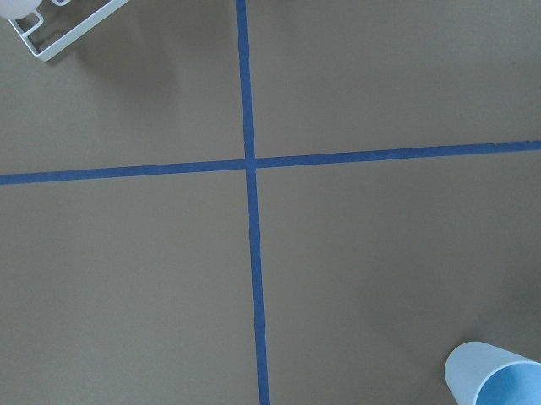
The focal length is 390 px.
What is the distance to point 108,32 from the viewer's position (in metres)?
0.396

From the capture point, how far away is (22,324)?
0.395m

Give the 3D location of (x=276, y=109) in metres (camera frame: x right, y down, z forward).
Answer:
(0.006, -0.094, 0.385)

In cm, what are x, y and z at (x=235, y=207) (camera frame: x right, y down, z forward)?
(-3.5, 0.3, 38.5)

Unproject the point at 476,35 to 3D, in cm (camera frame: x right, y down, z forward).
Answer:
(19.7, -16.3, 37.5)

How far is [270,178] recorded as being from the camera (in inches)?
15.10

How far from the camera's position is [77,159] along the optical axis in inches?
15.55

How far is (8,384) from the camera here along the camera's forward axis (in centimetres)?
39.5

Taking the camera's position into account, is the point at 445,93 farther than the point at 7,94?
No

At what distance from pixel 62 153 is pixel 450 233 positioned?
0.389 metres

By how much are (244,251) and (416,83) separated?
23.2cm

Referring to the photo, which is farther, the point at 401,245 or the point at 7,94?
the point at 7,94

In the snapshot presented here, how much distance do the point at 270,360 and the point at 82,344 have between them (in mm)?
189

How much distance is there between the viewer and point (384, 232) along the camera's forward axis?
0.376m

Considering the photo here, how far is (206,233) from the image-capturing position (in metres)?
0.386

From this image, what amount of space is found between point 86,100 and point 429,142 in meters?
0.341

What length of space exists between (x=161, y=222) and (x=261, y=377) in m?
0.180

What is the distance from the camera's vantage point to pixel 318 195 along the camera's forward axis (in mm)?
381

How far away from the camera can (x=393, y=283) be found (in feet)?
1.229

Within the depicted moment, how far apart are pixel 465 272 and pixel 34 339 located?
1.406 ft
